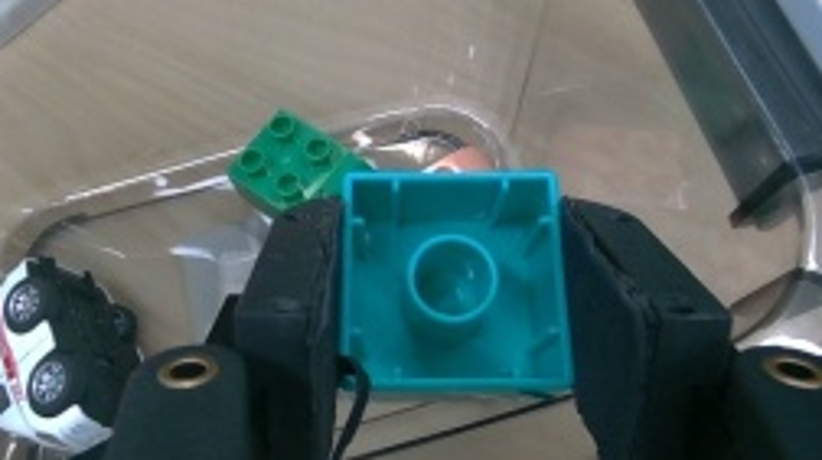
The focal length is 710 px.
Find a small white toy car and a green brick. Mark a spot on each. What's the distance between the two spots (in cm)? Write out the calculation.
Small white toy car: at (47, 350), depth ~ 19.8 cm
Green brick: at (291, 161), depth ~ 24.8 cm
Gap in the image plane ~ 8.4 cm
Depth gap = 24.8 - 19.8 = 5.0 cm
Distance = sqrt(gap in the image plane**2 + depth gap**2) = sqrt(8.4**2 + 5.0**2) = 9.8 cm
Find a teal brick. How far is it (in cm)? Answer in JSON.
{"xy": [455, 282], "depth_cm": 10.4}
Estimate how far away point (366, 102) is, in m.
0.28
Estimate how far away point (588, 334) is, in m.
0.09
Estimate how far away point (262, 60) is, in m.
0.26
